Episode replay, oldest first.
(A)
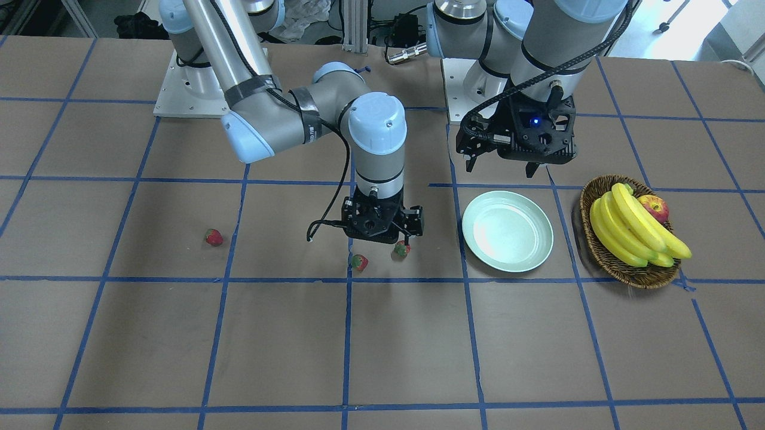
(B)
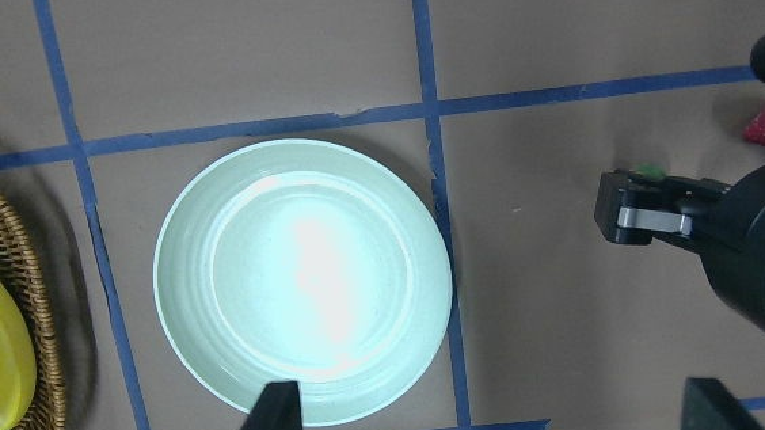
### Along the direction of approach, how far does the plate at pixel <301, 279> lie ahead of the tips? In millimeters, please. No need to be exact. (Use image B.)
272 mm.

